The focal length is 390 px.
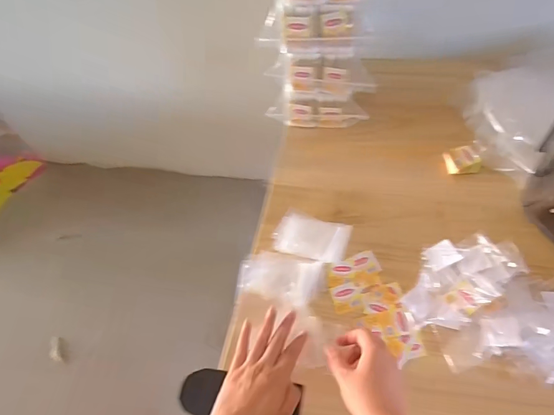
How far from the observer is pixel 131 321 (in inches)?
56.93

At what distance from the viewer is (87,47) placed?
1375mm

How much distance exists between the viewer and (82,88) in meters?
1.393

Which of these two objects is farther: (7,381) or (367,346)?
(7,381)

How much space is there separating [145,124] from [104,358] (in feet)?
2.842

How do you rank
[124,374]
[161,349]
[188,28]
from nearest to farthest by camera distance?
1. [124,374]
2. [161,349]
3. [188,28]

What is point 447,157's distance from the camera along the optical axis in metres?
0.655

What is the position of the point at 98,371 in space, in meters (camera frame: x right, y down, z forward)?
(-0.564, 0.528, 1.256)

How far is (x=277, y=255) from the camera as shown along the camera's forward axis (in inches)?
23.81

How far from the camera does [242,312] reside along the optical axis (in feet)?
1.832

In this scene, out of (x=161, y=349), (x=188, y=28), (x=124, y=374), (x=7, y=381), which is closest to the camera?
(x=7, y=381)

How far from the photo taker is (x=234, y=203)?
173.1 centimetres

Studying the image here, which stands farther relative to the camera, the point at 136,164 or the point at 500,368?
the point at 136,164

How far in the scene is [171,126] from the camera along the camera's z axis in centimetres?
165.3

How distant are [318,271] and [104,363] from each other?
3.321ft

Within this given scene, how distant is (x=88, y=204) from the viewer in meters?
1.529

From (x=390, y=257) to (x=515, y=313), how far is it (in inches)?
8.11

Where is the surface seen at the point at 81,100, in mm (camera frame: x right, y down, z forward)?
(-653, -357, 1419)

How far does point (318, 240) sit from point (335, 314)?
0.385 ft

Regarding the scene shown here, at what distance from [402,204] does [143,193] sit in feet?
3.948

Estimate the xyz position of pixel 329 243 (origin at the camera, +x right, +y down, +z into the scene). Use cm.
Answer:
(8.3, 5.7, 59.3)

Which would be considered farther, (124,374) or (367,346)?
(124,374)

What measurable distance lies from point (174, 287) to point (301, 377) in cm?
80.0
